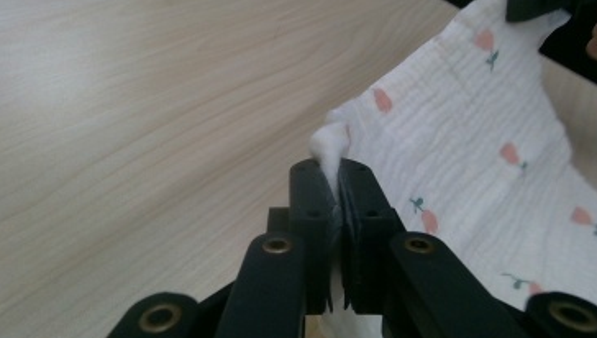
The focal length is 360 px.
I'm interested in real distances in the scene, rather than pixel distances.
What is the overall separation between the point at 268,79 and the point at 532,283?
224 mm

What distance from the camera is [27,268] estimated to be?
149 millimetres

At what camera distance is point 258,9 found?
0.34m

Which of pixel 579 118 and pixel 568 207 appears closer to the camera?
pixel 568 207

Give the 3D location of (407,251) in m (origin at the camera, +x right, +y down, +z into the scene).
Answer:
(0.021, 0.016, 0.070)

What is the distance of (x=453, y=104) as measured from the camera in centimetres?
23.5

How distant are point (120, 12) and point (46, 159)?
158 mm

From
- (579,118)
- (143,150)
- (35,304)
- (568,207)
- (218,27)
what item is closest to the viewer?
(35,304)

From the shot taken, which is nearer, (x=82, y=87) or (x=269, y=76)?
(x=82, y=87)

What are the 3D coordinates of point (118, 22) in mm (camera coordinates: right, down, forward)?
(-140, -115, 273)

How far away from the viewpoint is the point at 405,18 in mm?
424

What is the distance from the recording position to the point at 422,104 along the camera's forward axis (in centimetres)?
22.0

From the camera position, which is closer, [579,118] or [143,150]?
[143,150]

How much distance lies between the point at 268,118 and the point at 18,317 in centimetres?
16.9

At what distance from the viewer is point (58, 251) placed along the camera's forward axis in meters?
0.16

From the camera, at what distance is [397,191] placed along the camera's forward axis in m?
0.19

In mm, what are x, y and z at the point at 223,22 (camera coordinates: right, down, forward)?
(-66, -130, 312)

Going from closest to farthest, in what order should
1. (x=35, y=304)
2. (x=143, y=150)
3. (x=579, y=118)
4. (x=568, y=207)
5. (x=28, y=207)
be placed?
(x=35, y=304)
(x=28, y=207)
(x=143, y=150)
(x=568, y=207)
(x=579, y=118)

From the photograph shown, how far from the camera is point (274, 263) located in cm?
6.8

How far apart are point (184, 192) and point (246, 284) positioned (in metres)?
0.14

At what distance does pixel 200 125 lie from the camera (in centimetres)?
22.7

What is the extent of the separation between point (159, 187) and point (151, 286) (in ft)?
0.18

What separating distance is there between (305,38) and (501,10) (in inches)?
6.30
